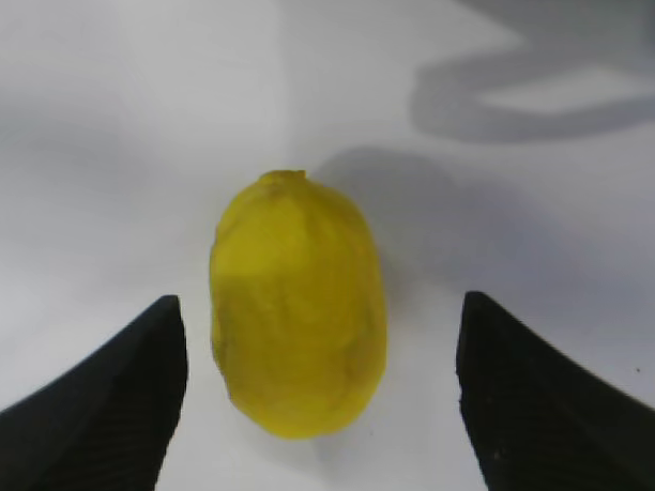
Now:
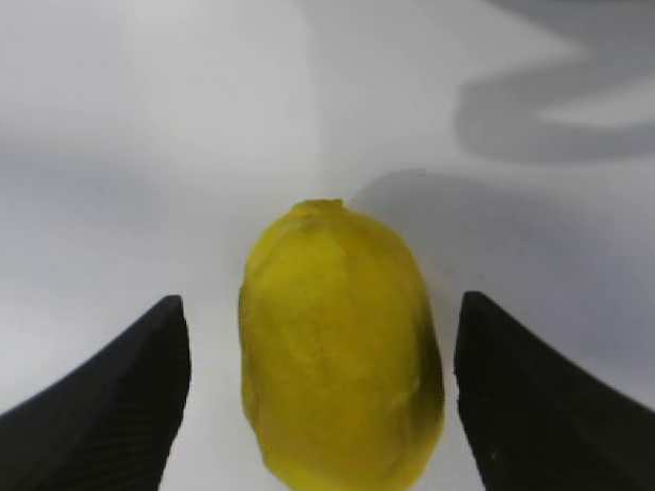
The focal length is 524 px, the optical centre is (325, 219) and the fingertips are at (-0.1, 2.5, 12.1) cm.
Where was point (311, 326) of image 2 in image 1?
[276, 279]
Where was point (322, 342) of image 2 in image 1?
[284, 292]
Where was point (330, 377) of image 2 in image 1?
[290, 322]
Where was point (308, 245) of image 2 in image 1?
[274, 210]
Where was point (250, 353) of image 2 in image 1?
[220, 303]
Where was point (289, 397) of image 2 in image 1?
[255, 339]
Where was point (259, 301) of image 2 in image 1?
[228, 258]
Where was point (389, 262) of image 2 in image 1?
[346, 226]
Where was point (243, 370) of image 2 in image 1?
[213, 317]
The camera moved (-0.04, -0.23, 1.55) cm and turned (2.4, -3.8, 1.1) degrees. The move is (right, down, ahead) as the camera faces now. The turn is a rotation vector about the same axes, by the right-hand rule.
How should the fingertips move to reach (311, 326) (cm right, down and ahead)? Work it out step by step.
Match in image 1: (276, 279)
Lens distortion: small
With the camera's turn undone = (276, 279) rotated by (-2.4, 3.8, -1.1) degrees = (312, 302)
Parallax in y = 302 − 326 = -24 px
Pixels from centre = 302 − 219 = 83 px
Depth = (focal length × move down − pixels from centre × move ahead) ÷ parallax = (524 × (-0.23) − 83 × 1.55) ÷ (-24) = (-120.52 − 128.65) ÷ (-24) = -249.17 ÷ (-24) = 10.4 cm
Right of the camera = (x − centre x) × depth ÷ focal length = (311 − 325) × 10.4 ÷ 524 = -0.3 cm
Down from the camera = (y − centre y) × depth ÷ focal length = (326 − 219) × 10.4 ÷ 524 = 2.1 cm
From the fingertips = (right, down, depth) − fingertips = (-0.3, 2.1, 10.4) − (-0.1, 2.5, 12.1) = (-0.2, -0.4, -1.7) cm
If I closed now, would that point be between the fingertips? maybe
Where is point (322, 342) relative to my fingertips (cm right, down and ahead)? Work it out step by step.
Match in image 1: (284, 292)
Lens distortion: small
With the camera's turn undone = (284, 292) rotated by (-2.4, 3.8, -1.1) degrees = (320, 315)
Parallax in y = 315 − 342 = -27 px
Pixels from centre = 315 − 219 = 96 px
Depth = (focal length × move down − pixels from centre × move ahead) ÷ parallax = (524 × (-0.23) − 96 × 1.55) ÷ (-27) = (-120.52 − 148.8) ÷ (-27) = -269.32 ÷ (-27) = 10.0 cm
Right of the camera = (x − centre x) × depth ÷ focal length = (322 − 325) × 10.0 ÷ 524 = -0.1 cm
Down from the camera = (y − centre y) × depth ÷ focal length = (342 − 219) × 10.0 ÷ 524 = 2.3 cm
From the fingertips = (right, down, depth) − fingertips = (-0.1, 2.3, 10.0) − (-0.1, 2.5, 12.1) = (0.0, -0.2, -2.1) cm
If I closed now, would that point be between the fingertips? maybe
